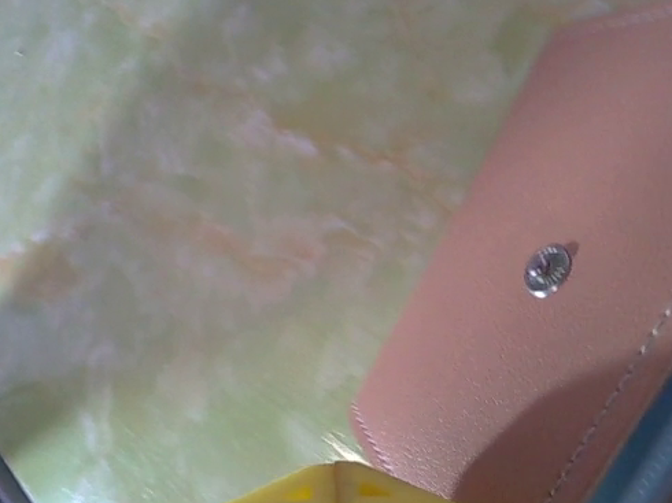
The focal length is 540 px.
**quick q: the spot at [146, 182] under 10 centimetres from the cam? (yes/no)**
no

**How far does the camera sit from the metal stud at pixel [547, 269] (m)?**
approx. 0.107 metres

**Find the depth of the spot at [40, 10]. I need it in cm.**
approx. 29.3 centimetres

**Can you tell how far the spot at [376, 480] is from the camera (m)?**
approx. 0.081 metres

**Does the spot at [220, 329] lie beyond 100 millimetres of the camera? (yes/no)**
yes

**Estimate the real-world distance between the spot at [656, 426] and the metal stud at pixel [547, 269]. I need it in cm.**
approx. 3.8 centimetres

